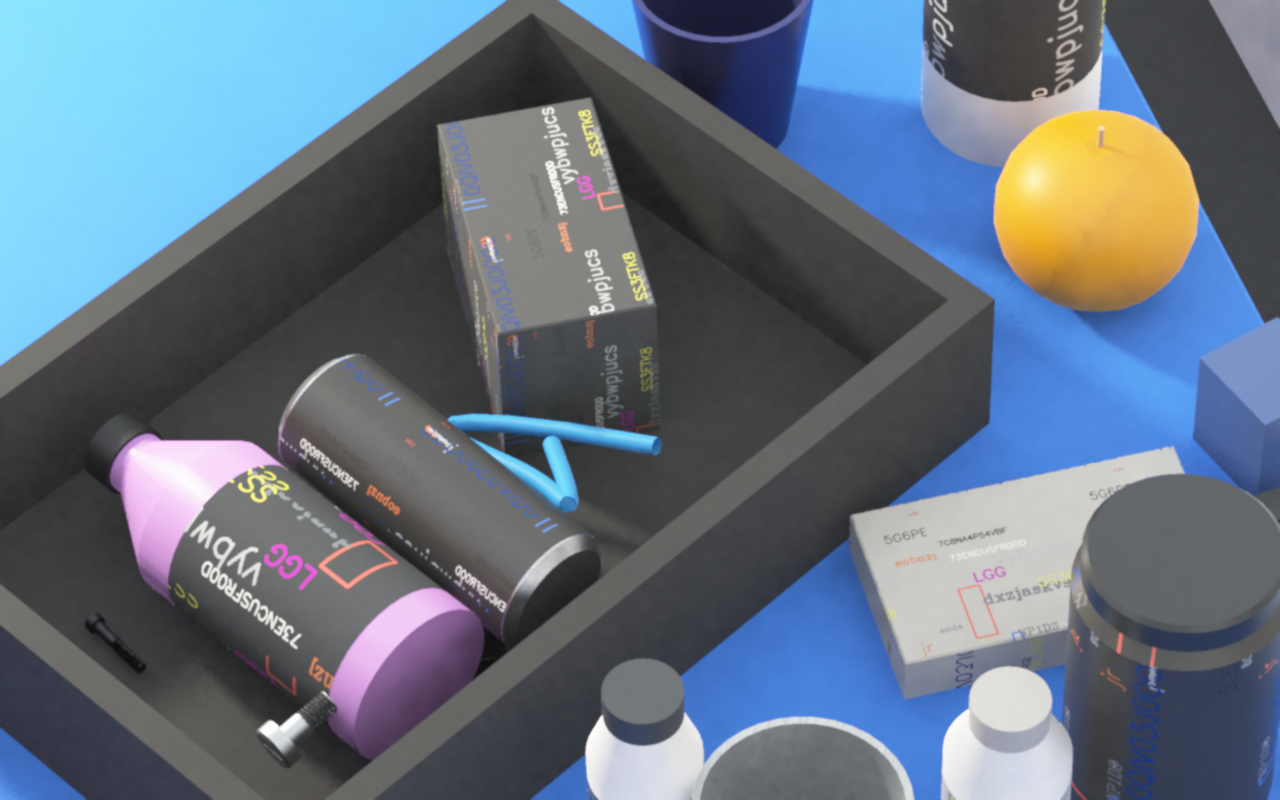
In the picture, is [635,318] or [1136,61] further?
[1136,61]

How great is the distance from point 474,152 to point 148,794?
0.318m

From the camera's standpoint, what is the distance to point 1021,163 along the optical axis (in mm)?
2175

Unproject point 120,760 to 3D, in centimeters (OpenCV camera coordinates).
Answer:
(-19.5, 13.5, 200.5)

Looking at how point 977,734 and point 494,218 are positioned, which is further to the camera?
point 494,218

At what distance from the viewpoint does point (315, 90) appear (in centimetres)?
230.1

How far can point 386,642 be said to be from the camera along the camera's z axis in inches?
79.22

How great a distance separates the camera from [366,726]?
2027 millimetres

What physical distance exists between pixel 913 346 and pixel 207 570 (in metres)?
0.290

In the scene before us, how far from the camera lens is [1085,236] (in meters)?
2.154

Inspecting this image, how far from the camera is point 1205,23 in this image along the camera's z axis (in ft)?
10.430

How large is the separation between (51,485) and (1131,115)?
49.1 centimetres

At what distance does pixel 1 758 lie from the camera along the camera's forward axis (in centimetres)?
206.8

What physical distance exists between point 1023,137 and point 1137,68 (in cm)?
92.0

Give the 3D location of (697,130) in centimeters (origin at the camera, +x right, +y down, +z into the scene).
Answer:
(2.3, -11.0, 218.0)

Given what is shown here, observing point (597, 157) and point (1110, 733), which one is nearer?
point (1110, 733)

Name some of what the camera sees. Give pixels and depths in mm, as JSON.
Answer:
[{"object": "bottle", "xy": [643, 737], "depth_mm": 1931}]

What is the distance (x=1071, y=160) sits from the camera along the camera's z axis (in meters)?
2.161
